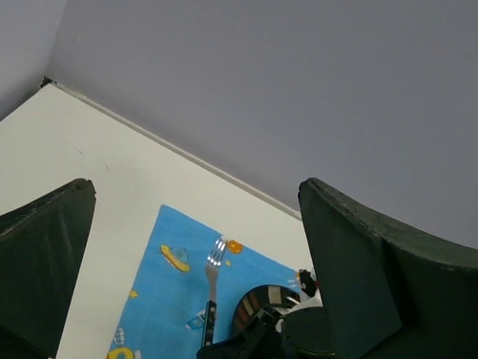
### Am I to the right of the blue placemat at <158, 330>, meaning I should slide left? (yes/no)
Yes

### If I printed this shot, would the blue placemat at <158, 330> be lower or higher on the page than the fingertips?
Lower

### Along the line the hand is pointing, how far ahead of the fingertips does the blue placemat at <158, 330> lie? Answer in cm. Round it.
3 centimetres

